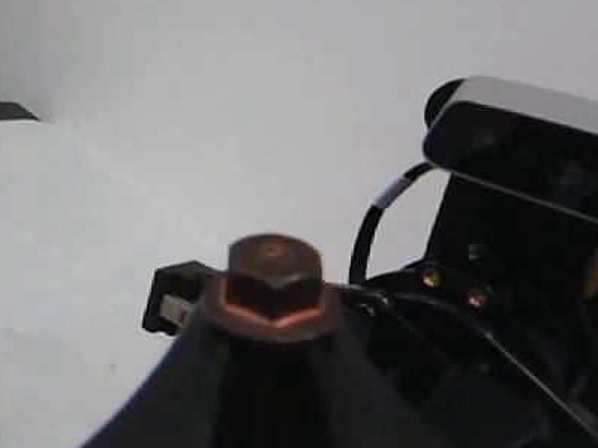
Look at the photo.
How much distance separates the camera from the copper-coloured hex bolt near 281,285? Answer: approx. 10.3 centimeters
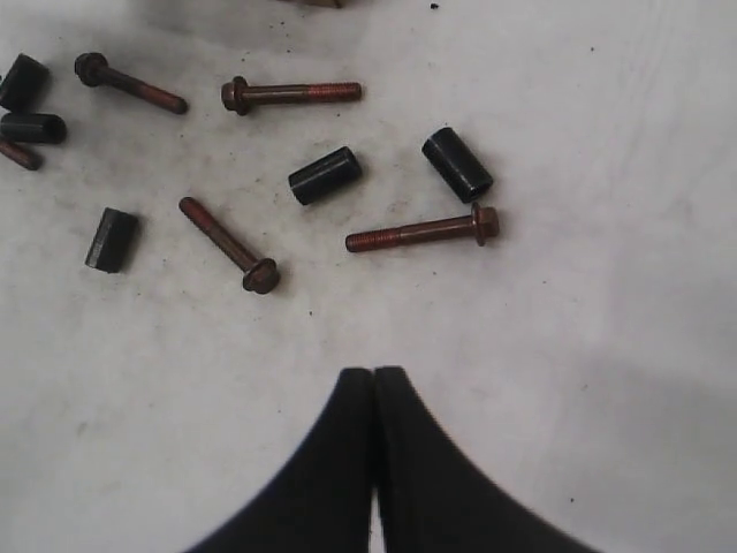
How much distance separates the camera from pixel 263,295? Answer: approx. 29.8 centimeters
